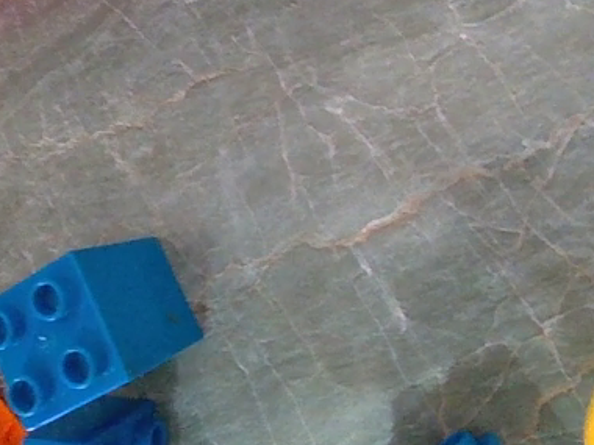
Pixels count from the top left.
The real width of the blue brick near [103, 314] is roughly 3.1 cm.
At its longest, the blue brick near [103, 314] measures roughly 4.7 cm.
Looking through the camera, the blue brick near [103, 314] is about 13.5 cm away.
